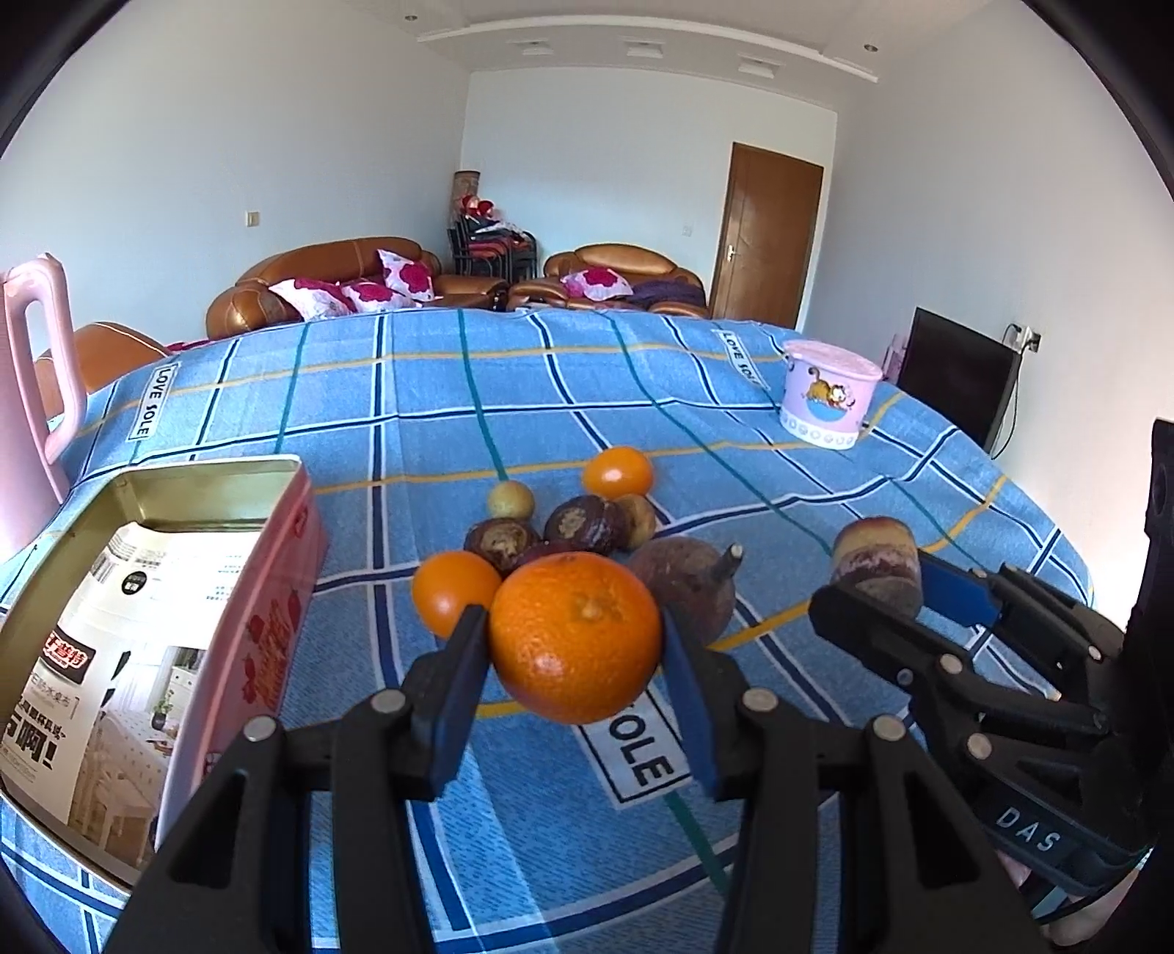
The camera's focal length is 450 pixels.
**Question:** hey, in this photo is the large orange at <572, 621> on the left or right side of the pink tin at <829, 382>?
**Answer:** left

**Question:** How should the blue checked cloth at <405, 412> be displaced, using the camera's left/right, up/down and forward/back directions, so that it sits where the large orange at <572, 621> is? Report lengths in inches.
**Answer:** right: 5.0, down: 3.8, back: 8.6

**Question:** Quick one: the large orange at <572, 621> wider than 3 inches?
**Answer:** No

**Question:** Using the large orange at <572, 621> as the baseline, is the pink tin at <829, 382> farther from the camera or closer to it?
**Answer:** farther

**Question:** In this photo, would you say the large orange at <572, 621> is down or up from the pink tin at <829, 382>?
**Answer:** down

